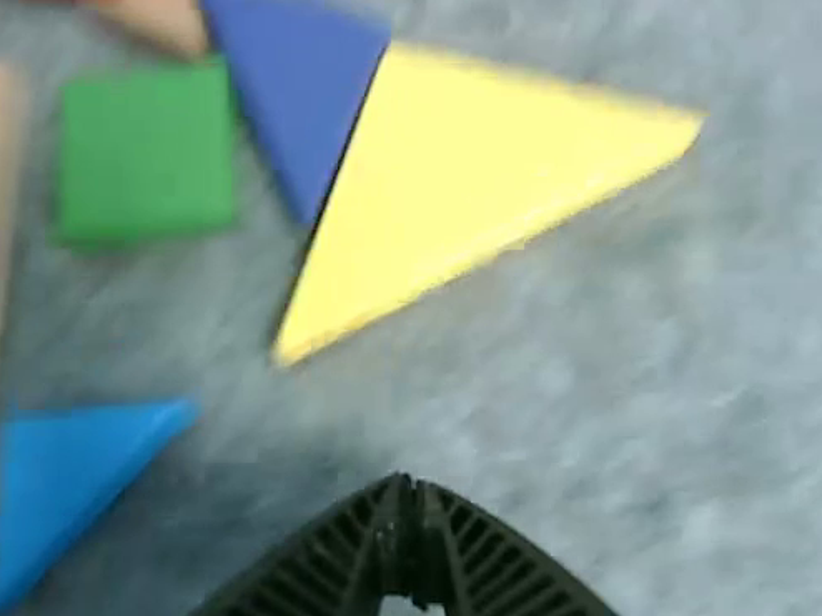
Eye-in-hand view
Does the green square stretch wider than 50 mm? (Y/N)
N.
